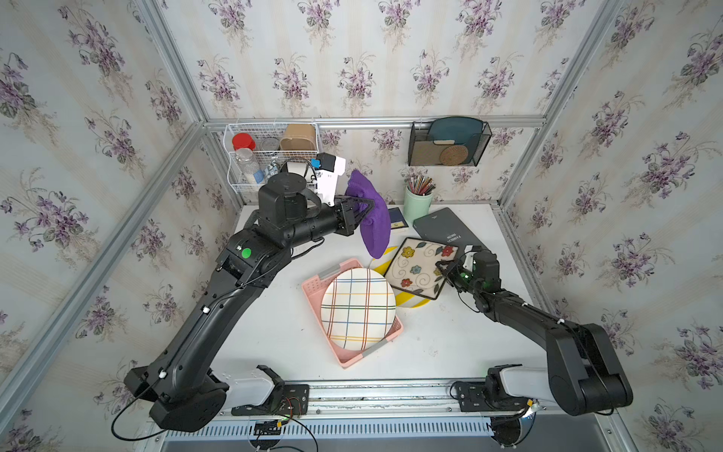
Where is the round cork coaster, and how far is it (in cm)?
(452, 155), 99.6 cm
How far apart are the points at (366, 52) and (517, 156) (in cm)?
70.4
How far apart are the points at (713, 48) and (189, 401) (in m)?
1.116
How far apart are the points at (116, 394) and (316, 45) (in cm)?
103.8
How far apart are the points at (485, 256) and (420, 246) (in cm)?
28.1
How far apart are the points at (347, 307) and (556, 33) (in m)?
1.019
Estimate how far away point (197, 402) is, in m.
0.391
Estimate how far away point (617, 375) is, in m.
0.431
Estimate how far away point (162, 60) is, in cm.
78.7
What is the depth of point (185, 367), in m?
0.367
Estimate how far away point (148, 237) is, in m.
0.748
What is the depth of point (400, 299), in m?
0.919
